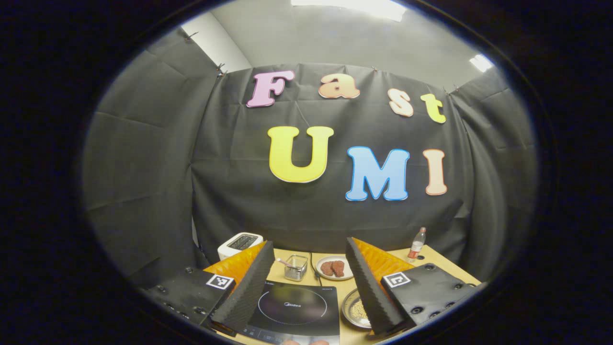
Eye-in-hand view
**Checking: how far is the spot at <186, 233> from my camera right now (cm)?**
66 centimeters

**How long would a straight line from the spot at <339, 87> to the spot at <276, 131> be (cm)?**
52 centimeters

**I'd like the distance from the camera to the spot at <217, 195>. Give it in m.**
0.82 meters

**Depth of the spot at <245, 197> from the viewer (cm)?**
81 centimeters

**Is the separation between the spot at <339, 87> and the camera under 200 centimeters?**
yep

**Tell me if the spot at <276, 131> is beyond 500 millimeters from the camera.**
yep

